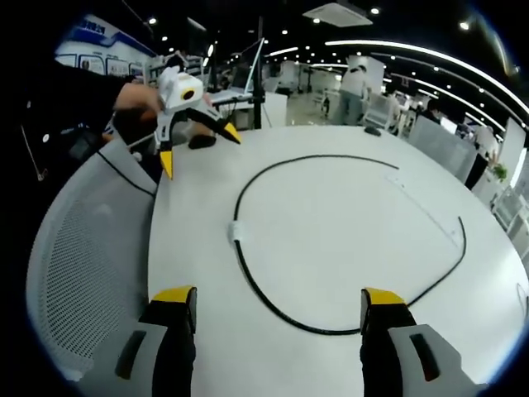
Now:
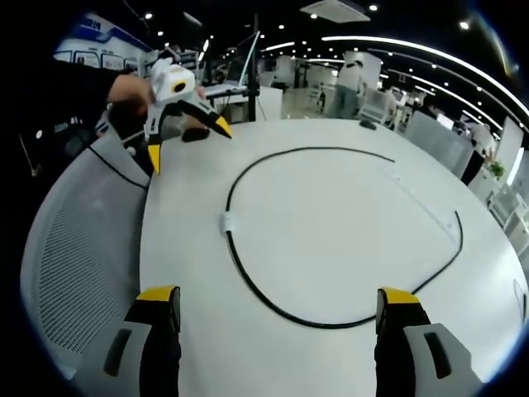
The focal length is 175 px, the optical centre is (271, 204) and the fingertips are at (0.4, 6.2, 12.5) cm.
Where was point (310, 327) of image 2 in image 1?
[315, 333]
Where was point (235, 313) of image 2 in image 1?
[242, 319]
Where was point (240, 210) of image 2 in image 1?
[248, 219]
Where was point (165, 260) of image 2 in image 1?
[174, 266]
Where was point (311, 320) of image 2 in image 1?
[316, 326]
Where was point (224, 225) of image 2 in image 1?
[232, 235]
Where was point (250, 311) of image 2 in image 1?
[256, 317]
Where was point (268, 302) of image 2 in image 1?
[275, 309]
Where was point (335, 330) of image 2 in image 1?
[340, 336]
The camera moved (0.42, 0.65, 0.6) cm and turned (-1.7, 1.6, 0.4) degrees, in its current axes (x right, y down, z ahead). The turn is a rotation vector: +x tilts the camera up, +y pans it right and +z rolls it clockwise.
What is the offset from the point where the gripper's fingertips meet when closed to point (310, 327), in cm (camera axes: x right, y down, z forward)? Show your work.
Match in image 1: (315, 333)
Lens distortion: too large to triangulate
Estimated depth: about 15.6 cm
Right of the camera: about 4.3 cm
Down from the camera: about 13.6 cm
From the fingertips = (right, down, depth) - fingertips = (4.3, 13.6, 15.6) - (0.4, 6.2, 12.5) = (3.9, 7.4, 3.1) cm
Is that point where the fingertips would close? no
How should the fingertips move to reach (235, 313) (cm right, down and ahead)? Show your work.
Match in image 1: (242, 319)
Lens distortion: too large to triangulate
Estimated depth: about 16.7 cm
Right of the camera: about -4.1 cm
Down from the camera: about 12.2 cm
From the fingertips = (right, down, depth) - fingertips = (-4.1, 12.2, 16.7) - (0.4, 6.2, 12.5) = (-4.5, 6.0, 4.2) cm
Is that point where the fingertips would close? no
